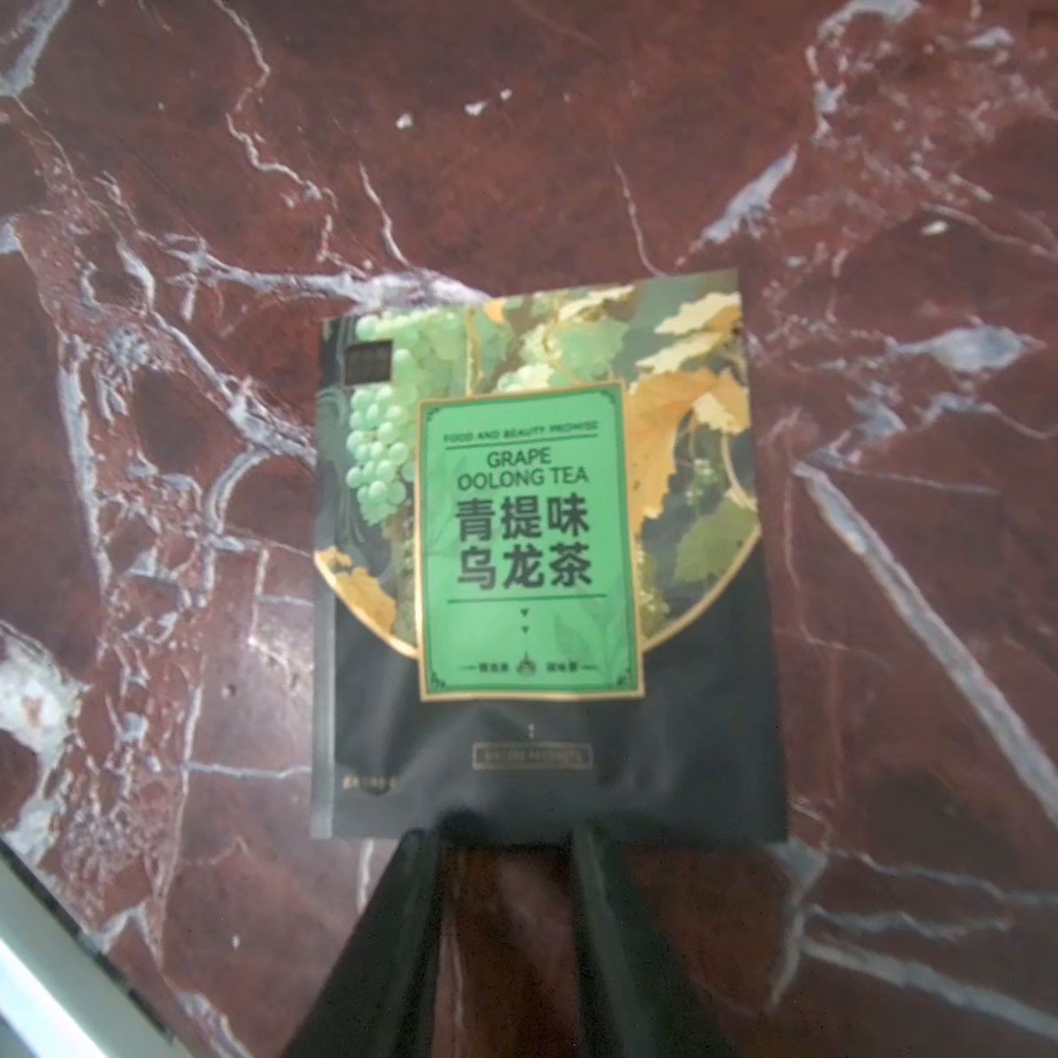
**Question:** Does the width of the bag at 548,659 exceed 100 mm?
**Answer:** No

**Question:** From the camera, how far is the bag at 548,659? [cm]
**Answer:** 10.0 cm

